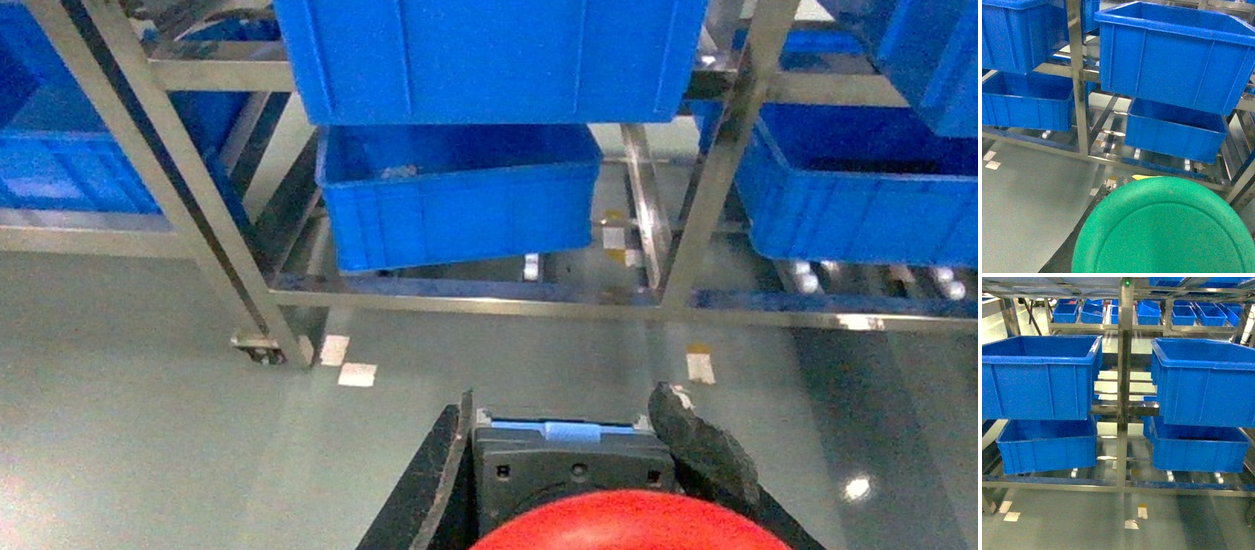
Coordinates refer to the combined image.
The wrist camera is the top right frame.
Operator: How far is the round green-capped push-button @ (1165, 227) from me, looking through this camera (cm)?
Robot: About 7 cm
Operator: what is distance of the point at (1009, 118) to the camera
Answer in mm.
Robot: About 1067 mm
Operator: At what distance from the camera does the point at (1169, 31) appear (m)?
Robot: About 0.44 m
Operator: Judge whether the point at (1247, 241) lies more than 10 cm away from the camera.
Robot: No
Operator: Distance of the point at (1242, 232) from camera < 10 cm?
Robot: Yes
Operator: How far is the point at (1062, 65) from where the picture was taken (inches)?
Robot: About 28 in
